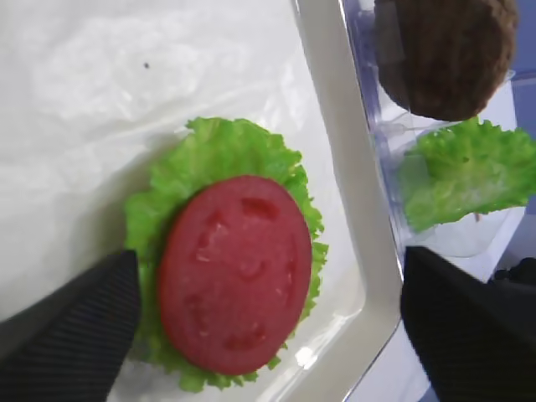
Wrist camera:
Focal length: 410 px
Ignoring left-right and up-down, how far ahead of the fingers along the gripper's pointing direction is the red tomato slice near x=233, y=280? 4.2 cm.
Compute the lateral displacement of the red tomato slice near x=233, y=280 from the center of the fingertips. Left by 1.6 cm.
